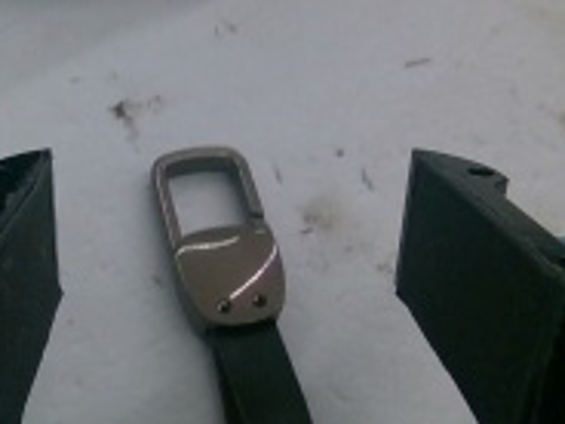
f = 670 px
Operator: How far is the spot at pixel (x=434, y=413) away from the key fob at (x=228, y=287)?
Robot: The 3D distance between the spot at pixel (x=434, y=413) and the key fob at (x=228, y=287) comes to 4.6 centimeters.
Operator: Tell me the distance from the camera to the key fob at (x=228, y=287).
Robot: The camera's distance to the key fob at (x=228, y=287) comes out to 12.8 centimeters.
Operator: Roughly how far is the spot at pixel (x=545, y=284) from the spot at pixel (x=370, y=29) in the actual scene?
Robot: Taking depth into account, the spot at pixel (x=545, y=284) and the spot at pixel (x=370, y=29) are 12.6 centimeters apart.
Operator: Looking at this photo, what's the depth of the spot at pixel (x=545, y=284)?
Robot: The camera sees the spot at pixel (x=545, y=284) at a depth of 7.7 centimeters.
Operator: Need depth of the spot at pixel (x=551, y=4) from the camera.
Robot: The picture puts the spot at pixel (x=551, y=4) at a depth of 21.3 centimeters.
Operator: I'd like to know which is nearer the camera: the spot at pixel (x=434, y=413) or the spot at pixel (x=400, y=78).
Robot: Depth-wise, of the spot at pixel (x=434, y=413) and the spot at pixel (x=400, y=78), the nearer is the spot at pixel (x=434, y=413).
Operator: which of the spot at pixel (x=385, y=26) and the spot at pixel (x=354, y=259) does the camera see from farther away
Robot: Out of the spot at pixel (x=385, y=26) and the spot at pixel (x=354, y=259), the one further from the camera is the spot at pixel (x=385, y=26).
